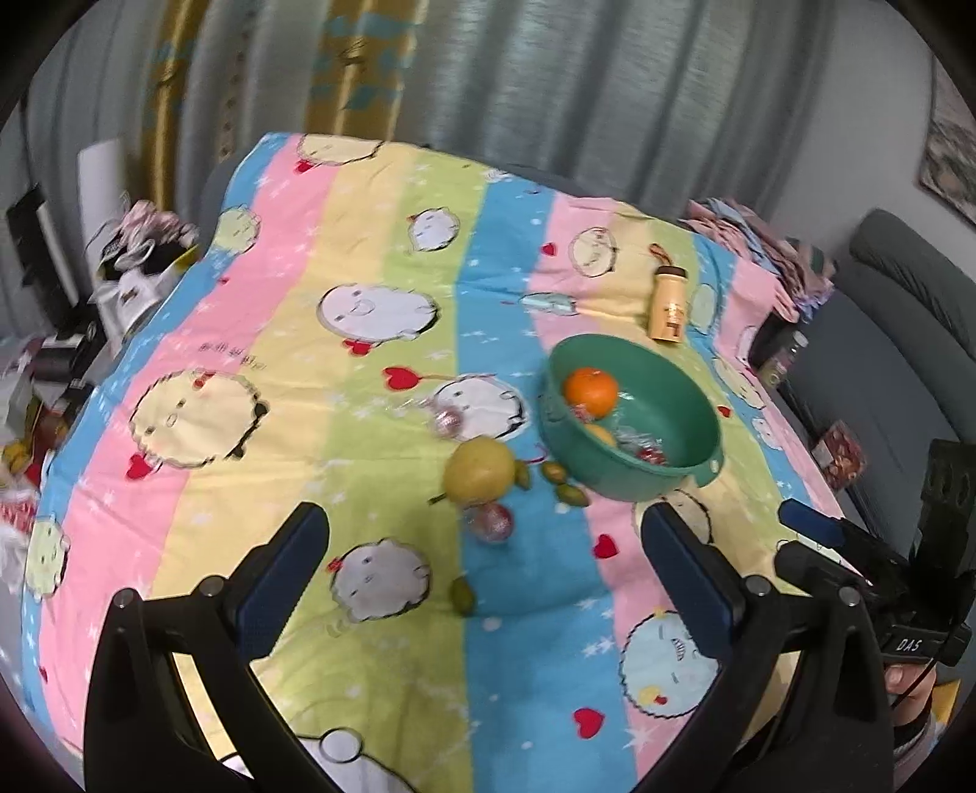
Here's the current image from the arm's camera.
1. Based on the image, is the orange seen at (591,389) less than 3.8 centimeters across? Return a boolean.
False
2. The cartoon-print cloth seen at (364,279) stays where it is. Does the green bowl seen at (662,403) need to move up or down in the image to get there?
Up
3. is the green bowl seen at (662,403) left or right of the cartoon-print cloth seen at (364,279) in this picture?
Right
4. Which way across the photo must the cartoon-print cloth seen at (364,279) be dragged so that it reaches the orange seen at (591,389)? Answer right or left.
Right
